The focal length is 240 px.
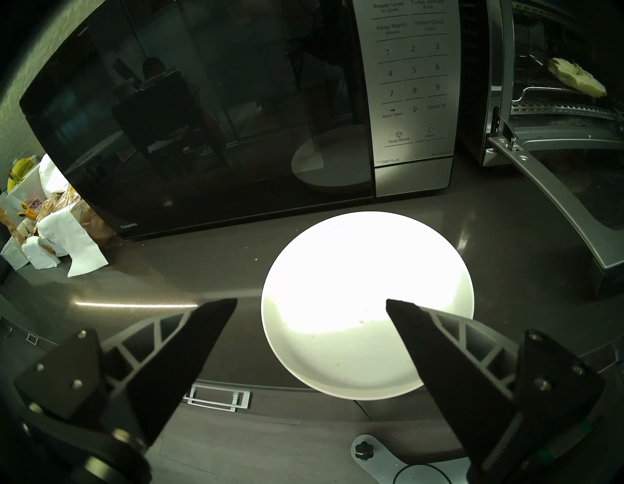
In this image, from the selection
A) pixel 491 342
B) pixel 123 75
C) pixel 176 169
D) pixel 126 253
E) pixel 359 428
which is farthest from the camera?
pixel 359 428

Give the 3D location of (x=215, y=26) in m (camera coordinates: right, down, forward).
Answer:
(-0.078, -0.176, 0.163)

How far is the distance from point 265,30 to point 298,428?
106.2 centimetres

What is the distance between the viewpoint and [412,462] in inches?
24.69

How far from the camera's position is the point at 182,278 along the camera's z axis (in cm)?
30.1

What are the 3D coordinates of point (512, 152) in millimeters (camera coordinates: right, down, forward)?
(196, -85, 199)

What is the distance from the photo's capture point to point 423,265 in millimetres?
215

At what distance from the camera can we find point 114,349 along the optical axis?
0.208 feet

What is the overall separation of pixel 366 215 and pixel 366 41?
0.159m

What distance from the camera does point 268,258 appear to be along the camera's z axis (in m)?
0.285

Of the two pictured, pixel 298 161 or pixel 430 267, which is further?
pixel 298 161

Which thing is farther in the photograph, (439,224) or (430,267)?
(439,224)

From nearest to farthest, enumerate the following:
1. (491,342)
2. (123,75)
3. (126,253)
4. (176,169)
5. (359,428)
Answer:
(491,342) < (123,75) < (176,169) < (126,253) < (359,428)

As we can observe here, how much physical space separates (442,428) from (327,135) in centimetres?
96.3

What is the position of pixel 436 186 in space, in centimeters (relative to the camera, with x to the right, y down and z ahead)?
(14.6, -6.2, 26.5)

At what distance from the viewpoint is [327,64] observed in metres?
0.185

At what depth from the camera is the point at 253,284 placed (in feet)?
0.869

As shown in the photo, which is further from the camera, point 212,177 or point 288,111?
point 212,177

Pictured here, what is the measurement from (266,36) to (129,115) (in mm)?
171

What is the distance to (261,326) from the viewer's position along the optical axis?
0.229 metres

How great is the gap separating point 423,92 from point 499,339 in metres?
0.211

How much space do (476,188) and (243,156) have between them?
0.280 metres

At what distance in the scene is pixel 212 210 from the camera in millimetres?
320
